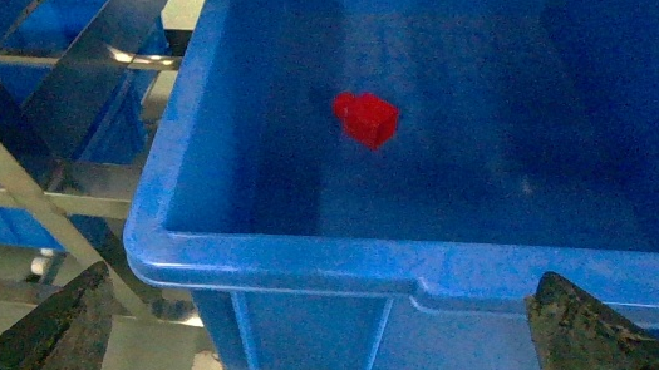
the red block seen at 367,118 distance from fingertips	36 centimetres
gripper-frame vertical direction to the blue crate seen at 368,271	down
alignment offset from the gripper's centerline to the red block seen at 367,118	right 7 centimetres; down 12 centimetres
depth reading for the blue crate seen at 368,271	19 centimetres
